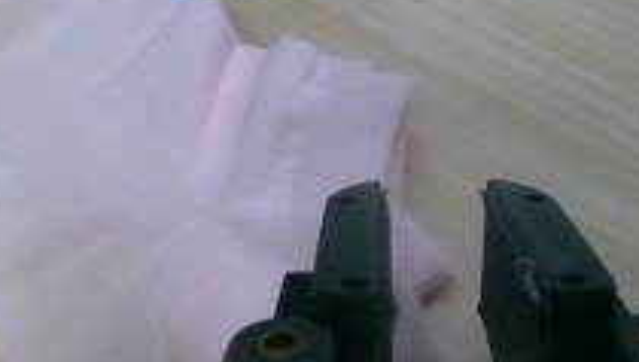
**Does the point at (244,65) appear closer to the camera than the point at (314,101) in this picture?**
No

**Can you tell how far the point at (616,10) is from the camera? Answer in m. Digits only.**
0.172

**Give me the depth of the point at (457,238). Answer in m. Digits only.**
0.132

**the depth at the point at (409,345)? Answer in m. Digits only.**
0.113

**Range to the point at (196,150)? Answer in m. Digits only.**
0.129

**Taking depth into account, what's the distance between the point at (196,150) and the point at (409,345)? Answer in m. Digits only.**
0.054

